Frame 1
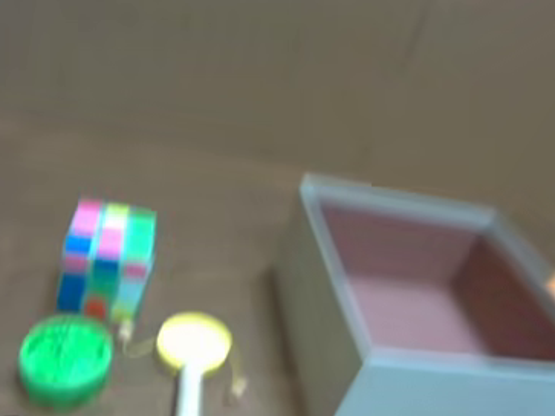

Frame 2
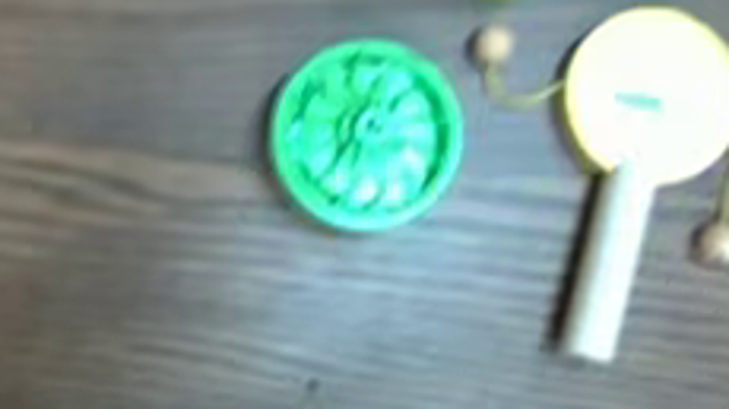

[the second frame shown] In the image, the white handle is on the right.
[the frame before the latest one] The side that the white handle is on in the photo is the left.
